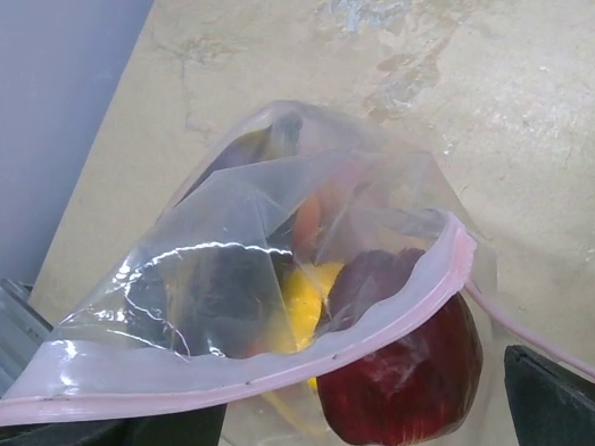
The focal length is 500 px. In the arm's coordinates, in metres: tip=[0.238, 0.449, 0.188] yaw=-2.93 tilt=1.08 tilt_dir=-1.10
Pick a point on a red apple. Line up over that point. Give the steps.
Red apple: pixel (398, 397)
Going straight down, the gripper lands at: (419, 370)
Offset right in the image ≈ -0.008 m
Offset up in the image ≈ -0.009 m
Image right, in the arm's axes = (cos(yaw), sin(yaw)) = (cos(-2.93), sin(-2.93)) = (-0.978, -0.210)
Image up, in the arm's axes = (-sin(yaw), cos(yaw)) = (0.210, -0.978)
Move = offset right * image right + offset up * image up = -0.008 * (-0.978, -0.210) + (-0.009) * (0.210, -0.978) = (0.006, 0.010) m
Target = tip + move = (0.238, 0.449) + (0.006, 0.010) = (0.244, 0.459) m
Length of the move = sqrt(0.006^2 + 0.010^2) = 0.012 m
Lined up already (within 0.02 m)? 0.012 < 0.02, so yes
